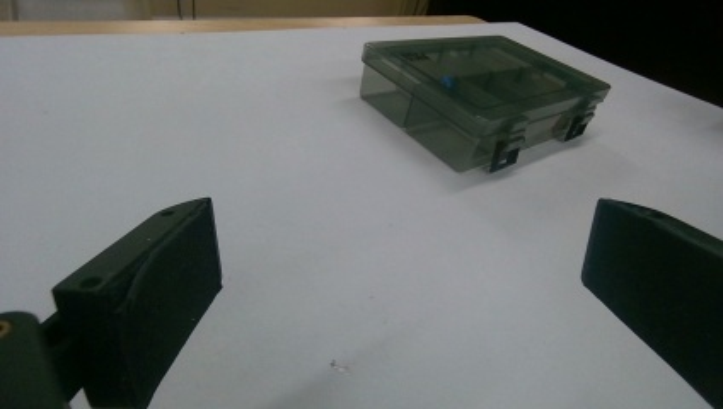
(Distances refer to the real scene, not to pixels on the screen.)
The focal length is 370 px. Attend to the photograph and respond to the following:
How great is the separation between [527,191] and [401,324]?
6.26 inches

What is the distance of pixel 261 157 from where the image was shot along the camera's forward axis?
244mm

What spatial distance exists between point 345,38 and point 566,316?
1.272ft

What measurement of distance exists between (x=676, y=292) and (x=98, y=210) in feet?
0.746

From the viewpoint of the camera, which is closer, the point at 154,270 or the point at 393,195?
the point at 154,270

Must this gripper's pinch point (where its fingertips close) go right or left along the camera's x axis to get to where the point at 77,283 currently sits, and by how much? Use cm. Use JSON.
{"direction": "left", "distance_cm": 5.3}

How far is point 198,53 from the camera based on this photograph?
1.130 feet

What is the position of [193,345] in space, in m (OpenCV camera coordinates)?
(-0.066, 0.055, 0.144)

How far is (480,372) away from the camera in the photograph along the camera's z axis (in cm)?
15.7

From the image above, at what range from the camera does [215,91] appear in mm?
298

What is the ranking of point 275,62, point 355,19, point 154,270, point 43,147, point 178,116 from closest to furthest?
point 154,270, point 43,147, point 178,116, point 275,62, point 355,19

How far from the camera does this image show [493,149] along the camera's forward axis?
0.885ft

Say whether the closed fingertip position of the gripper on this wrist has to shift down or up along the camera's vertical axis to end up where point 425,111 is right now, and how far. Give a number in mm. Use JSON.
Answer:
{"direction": "up", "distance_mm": 71}

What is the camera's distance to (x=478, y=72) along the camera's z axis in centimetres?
32.0

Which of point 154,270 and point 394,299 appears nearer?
point 154,270

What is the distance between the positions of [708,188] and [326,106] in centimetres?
34.5

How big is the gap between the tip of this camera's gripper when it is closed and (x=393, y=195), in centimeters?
12.8

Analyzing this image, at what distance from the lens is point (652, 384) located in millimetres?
170

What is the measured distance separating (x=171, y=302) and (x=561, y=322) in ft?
0.605

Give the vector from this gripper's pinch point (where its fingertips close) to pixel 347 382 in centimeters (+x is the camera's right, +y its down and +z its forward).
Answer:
(-1.5, 6.8, 3.3)

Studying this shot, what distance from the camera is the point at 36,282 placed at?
0.152 m

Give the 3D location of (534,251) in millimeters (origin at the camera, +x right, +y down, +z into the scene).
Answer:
(104, 28, 222)

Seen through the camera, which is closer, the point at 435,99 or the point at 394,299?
the point at 394,299

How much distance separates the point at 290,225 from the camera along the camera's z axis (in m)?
0.202

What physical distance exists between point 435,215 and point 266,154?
0.118 m

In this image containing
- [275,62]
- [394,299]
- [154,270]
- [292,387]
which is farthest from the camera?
[275,62]

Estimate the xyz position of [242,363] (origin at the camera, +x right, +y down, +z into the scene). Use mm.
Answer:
(-46, 62, 142)
